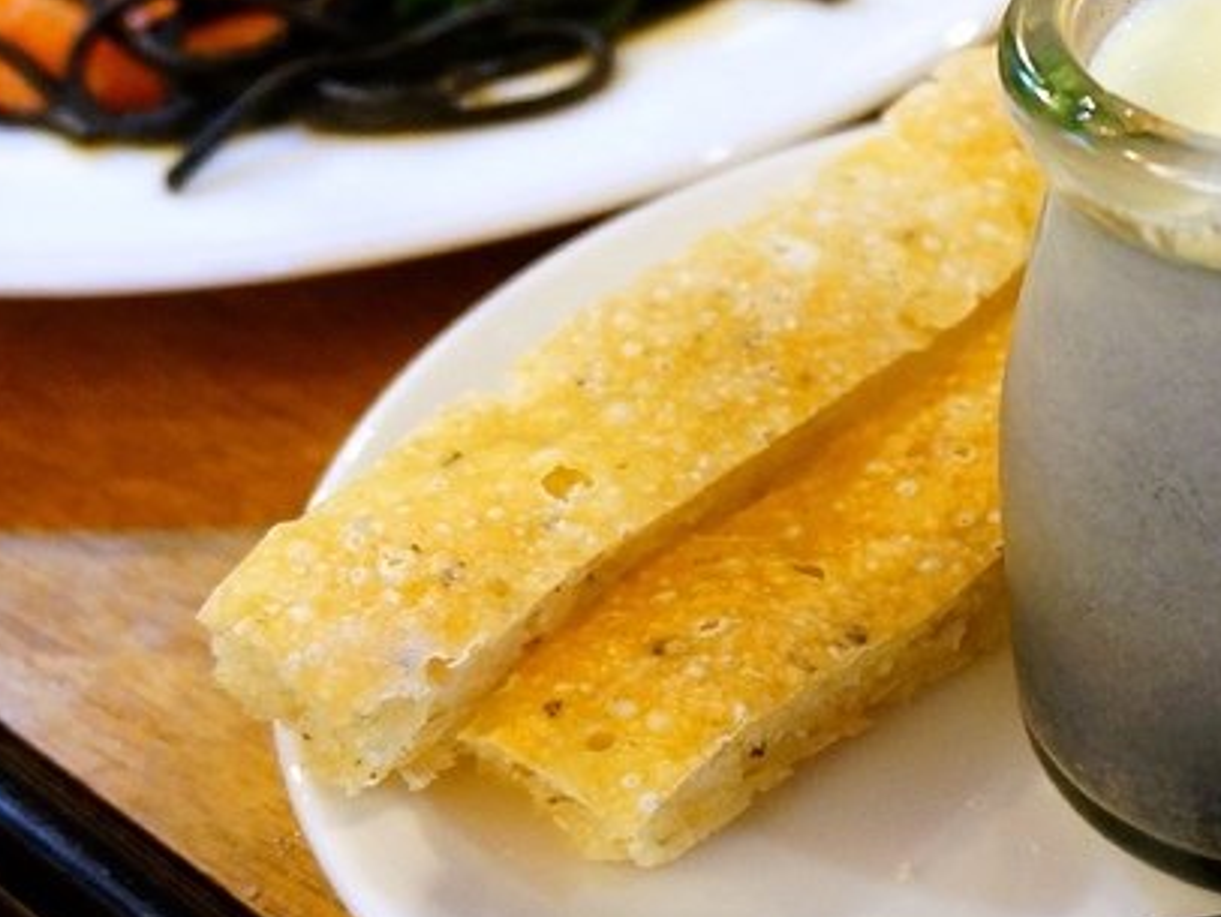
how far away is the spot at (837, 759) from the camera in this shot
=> About 35.8 centimetres.
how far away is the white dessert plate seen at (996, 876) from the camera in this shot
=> About 34.6 centimetres.
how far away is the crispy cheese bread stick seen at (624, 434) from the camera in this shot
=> About 36.0 centimetres.
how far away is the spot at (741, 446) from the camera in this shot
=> About 36.2 centimetres.
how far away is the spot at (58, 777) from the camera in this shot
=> About 37.6 centimetres.
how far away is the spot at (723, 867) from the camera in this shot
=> About 34.5 centimetres.
